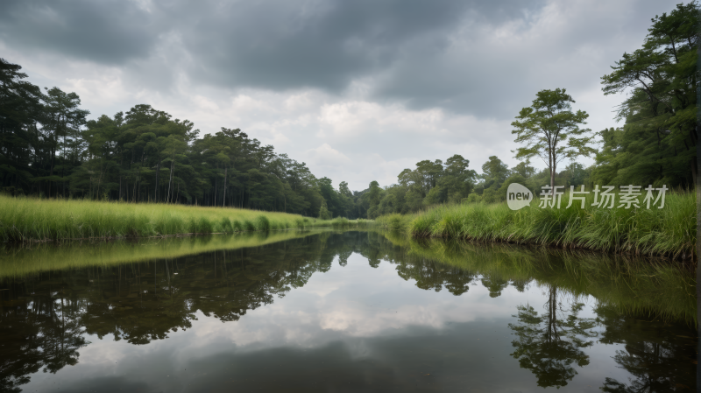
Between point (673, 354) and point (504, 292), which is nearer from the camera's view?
point (673, 354)

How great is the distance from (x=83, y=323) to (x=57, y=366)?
0.69 meters

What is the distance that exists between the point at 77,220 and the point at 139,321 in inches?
342

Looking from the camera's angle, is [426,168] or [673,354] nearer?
[673,354]

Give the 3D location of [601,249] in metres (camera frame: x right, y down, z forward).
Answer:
(5.08, 1.08, 5.98)

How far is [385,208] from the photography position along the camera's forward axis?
51000 millimetres

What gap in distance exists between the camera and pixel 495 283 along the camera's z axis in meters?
3.42

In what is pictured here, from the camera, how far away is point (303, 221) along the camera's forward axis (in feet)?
93.9

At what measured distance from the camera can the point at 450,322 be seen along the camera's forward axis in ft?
6.98

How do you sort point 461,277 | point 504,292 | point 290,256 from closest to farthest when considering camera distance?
point 504,292 → point 461,277 → point 290,256

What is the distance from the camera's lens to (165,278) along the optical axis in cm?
347

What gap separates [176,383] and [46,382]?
571 mm

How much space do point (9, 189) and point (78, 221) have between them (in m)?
20.8

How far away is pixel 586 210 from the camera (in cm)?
657

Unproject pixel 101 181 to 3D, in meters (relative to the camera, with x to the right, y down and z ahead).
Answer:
(-26.95, -1.61, 31.98)

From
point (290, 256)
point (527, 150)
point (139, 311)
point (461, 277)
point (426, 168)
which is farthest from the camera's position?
point (426, 168)

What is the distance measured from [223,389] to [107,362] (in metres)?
0.73

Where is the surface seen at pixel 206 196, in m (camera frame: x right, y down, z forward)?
(-21.06, 0.00, 43.22)

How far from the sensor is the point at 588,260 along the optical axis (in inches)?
195

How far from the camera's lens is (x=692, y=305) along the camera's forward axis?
2383mm

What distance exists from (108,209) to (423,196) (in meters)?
39.6

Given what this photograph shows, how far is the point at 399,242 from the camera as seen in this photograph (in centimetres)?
1008
